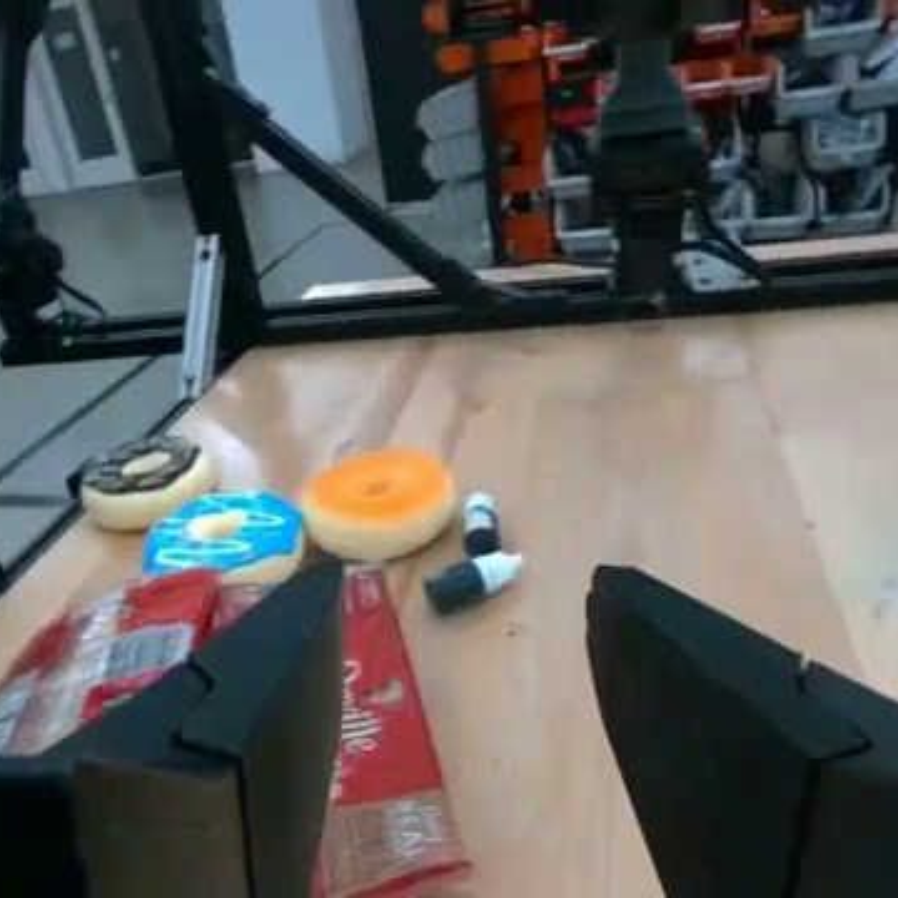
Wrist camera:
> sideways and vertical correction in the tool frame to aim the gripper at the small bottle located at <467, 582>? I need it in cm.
right by 2.6 / down by 12.8
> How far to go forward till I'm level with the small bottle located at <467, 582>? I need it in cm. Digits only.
22.7
